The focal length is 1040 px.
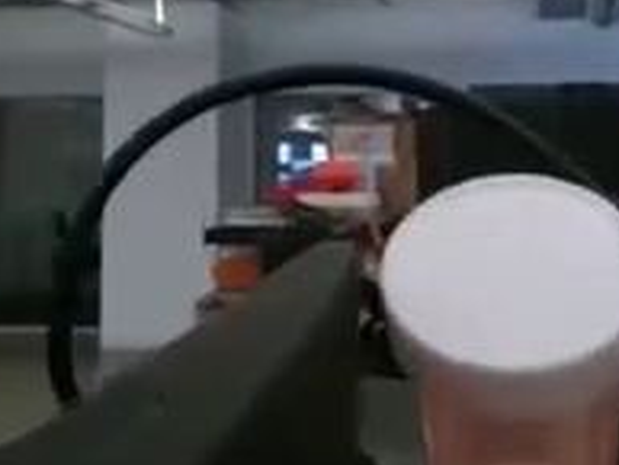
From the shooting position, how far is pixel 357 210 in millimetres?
3012

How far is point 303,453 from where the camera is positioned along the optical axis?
0.09 m

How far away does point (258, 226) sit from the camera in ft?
8.82

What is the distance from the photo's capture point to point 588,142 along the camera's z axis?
4514 mm

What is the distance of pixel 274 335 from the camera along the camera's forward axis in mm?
84

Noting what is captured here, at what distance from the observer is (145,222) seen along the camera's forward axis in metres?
5.34

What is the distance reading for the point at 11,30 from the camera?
17.863ft

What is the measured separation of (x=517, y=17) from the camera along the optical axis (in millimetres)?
4859

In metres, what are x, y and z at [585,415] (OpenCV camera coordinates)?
(0.031, 0.021, 0.118)

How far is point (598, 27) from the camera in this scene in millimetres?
4721

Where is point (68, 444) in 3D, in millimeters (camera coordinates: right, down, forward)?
(-14, 13, 69)

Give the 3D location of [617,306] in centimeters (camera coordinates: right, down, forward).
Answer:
(3.4, 0.8, 11.2)
